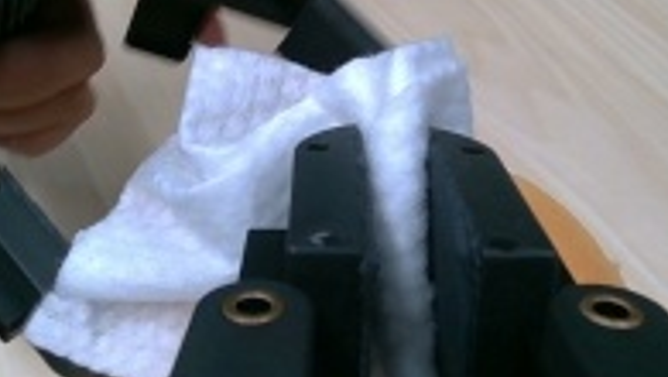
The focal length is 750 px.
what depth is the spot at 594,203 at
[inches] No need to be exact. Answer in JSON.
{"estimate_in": 10}
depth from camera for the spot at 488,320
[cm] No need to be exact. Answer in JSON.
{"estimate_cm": 7}
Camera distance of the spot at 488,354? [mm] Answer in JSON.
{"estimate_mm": 73}
